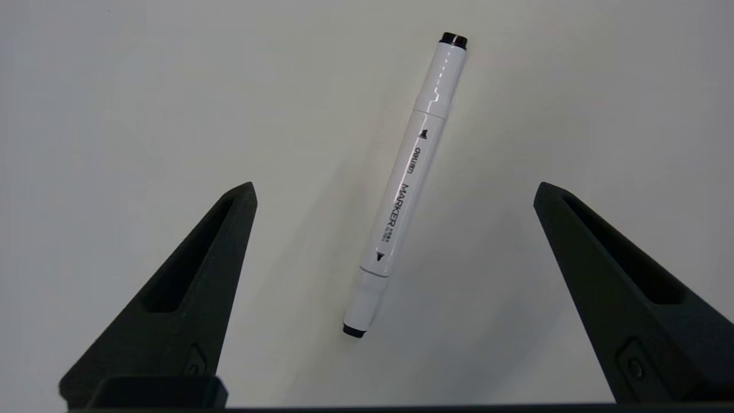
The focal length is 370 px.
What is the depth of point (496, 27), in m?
0.169
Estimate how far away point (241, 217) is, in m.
0.105
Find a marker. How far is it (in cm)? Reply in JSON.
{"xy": [432, 106], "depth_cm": 16.9}
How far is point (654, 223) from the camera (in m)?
0.169
